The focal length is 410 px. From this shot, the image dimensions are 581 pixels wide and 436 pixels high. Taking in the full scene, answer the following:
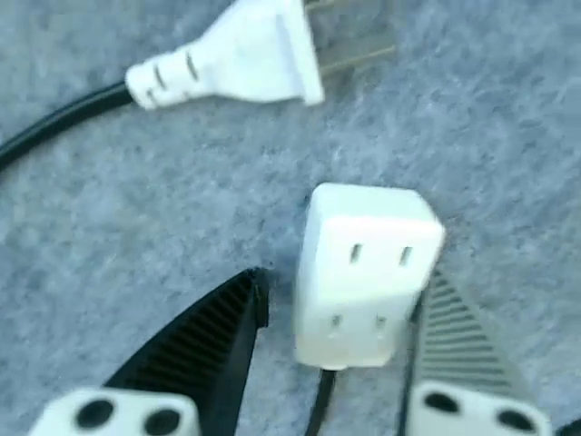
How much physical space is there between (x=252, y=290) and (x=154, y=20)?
69 millimetres

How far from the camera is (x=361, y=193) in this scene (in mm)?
103

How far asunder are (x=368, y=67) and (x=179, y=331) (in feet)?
0.246

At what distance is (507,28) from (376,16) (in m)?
0.031

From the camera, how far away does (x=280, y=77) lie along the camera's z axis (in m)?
0.085

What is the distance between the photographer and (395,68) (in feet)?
0.314

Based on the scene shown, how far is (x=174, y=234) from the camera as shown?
11.1 centimetres

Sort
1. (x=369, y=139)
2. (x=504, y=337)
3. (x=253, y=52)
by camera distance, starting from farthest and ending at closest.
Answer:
(x=504, y=337) → (x=369, y=139) → (x=253, y=52)

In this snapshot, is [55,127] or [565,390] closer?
[55,127]

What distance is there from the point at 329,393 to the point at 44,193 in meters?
0.107

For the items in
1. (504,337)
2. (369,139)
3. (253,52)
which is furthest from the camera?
(504,337)

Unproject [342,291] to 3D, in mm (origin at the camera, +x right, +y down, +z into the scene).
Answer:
(13, 18, 102)

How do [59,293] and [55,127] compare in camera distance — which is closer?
[55,127]

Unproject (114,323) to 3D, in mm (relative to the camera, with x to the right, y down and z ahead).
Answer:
(-53, 31, 124)

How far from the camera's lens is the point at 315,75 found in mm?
84

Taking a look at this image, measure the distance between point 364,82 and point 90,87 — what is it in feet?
0.204

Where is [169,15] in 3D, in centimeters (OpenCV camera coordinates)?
(-2.6, -4.3, 8.7)

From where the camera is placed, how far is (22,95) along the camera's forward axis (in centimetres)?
9.2

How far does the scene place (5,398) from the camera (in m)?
0.135

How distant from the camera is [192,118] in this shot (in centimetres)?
9.7

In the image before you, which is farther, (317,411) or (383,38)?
(317,411)

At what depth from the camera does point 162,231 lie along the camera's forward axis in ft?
0.363
